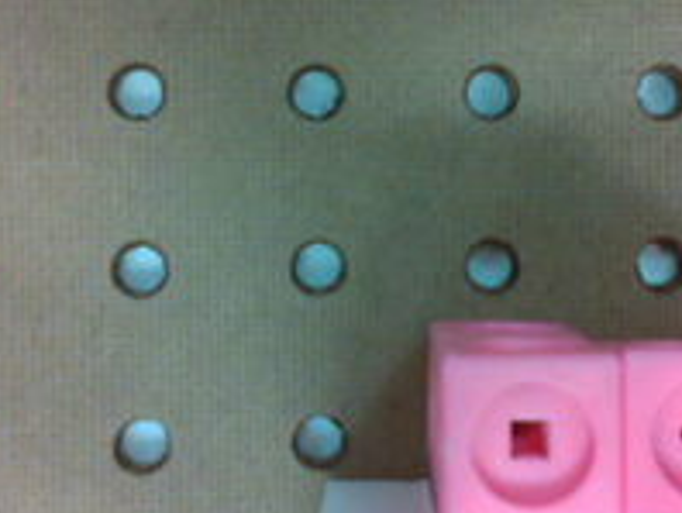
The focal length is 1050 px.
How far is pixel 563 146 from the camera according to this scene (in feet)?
0.499

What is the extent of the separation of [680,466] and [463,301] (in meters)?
0.045

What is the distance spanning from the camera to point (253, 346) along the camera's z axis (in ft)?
0.504

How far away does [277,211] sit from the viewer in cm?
15.3

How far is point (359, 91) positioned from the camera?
152mm

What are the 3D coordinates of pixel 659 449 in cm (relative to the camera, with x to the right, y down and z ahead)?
(3.5, 2.1, 11.6)

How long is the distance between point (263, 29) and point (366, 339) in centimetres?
4.7

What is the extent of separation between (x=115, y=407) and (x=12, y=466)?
1.6cm

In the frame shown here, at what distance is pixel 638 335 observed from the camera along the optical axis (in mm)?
153

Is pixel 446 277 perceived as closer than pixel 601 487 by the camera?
No

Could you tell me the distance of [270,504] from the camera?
0.508 ft

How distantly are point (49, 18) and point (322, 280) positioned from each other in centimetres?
5.3

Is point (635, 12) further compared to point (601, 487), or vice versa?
point (635, 12)

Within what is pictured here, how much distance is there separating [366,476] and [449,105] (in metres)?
0.055

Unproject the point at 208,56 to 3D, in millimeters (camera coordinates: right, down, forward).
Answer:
(-19, -29, 152)

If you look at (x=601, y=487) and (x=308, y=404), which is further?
(x=308, y=404)

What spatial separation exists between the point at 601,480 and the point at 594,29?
6.8 cm

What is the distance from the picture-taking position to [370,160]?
15.3 cm

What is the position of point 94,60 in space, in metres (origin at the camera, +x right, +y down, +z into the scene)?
(-0.035, -0.028, 0.152)

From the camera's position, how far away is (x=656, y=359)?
116 millimetres

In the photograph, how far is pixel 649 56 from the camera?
15.2 cm
